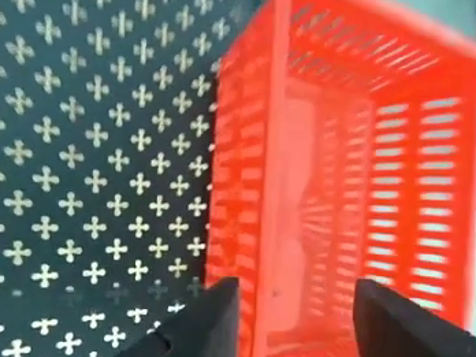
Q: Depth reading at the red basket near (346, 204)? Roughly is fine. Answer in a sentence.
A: The red basket sits about 9 inches away.
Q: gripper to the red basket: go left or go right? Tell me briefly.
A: Right, no doubt.
